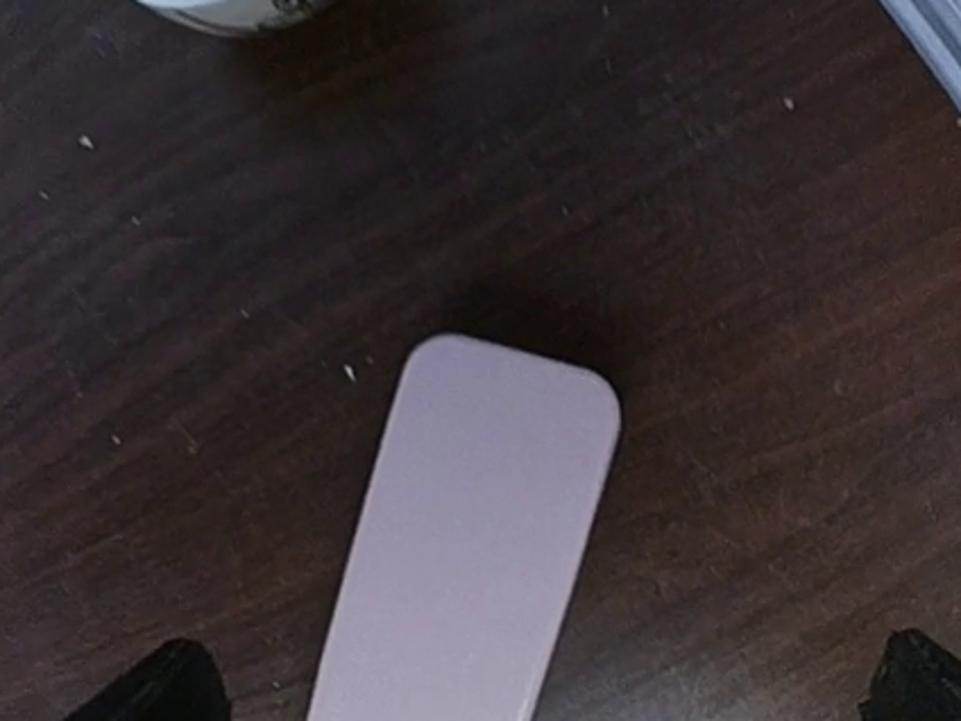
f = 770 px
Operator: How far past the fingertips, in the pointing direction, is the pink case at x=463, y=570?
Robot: I'd say 4.0 in.
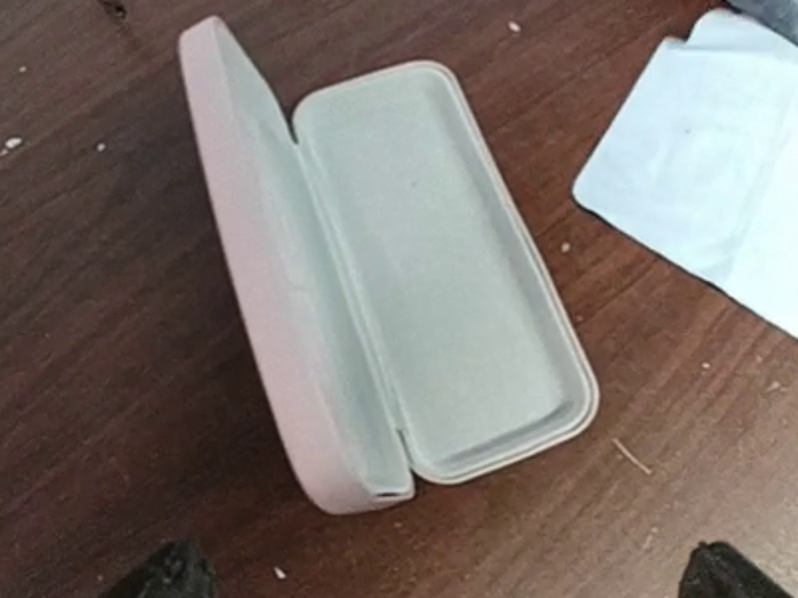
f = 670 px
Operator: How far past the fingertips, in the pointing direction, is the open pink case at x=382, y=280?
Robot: I'd say 6.2 in.
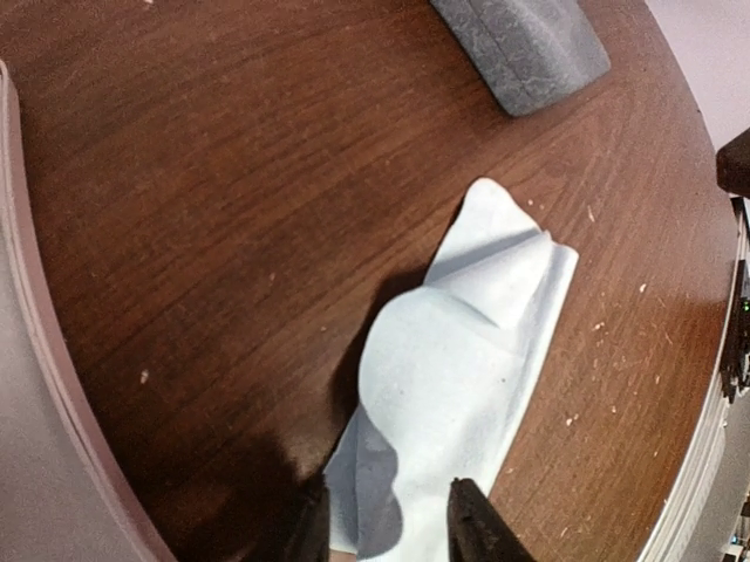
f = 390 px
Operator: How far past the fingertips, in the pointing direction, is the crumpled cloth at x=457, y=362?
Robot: I'd say 1.8 in.
